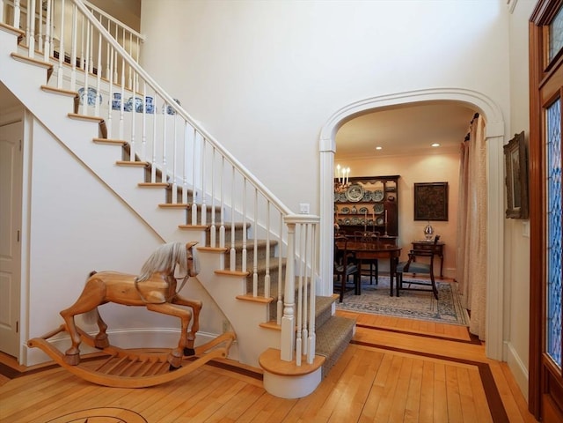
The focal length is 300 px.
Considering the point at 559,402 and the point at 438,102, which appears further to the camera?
the point at 438,102

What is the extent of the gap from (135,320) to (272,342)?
1396 millimetres

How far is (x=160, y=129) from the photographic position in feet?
11.5

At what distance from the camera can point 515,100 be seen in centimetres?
246

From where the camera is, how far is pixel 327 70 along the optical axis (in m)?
3.31

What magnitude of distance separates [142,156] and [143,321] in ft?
5.06

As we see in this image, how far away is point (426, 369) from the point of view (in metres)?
2.45

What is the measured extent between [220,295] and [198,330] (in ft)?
1.33

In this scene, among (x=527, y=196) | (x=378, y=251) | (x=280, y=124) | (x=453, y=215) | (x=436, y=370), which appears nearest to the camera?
(x=527, y=196)

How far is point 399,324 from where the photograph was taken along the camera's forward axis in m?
3.47

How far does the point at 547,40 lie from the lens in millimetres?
1810

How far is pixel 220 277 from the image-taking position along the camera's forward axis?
8.27ft

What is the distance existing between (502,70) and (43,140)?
12.9 feet

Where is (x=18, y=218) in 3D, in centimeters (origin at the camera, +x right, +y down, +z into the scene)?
(-217, 6, 250)

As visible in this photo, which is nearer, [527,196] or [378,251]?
[527,196]

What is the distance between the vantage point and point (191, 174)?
3656 millimetres

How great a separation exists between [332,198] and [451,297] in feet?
9.57

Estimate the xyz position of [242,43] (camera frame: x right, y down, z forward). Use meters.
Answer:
(-0.49, -2.11, 3.80)

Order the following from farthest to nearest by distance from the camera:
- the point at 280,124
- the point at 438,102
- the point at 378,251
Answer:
the point at 378,251 → the point at 280,124 → the point at 438,102

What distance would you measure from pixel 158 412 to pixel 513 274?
2.81 metres

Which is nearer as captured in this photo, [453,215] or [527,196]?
[527,196]

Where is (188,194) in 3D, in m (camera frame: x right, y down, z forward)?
(-1.00, -0.18, 3.26)

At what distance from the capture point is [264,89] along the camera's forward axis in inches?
143
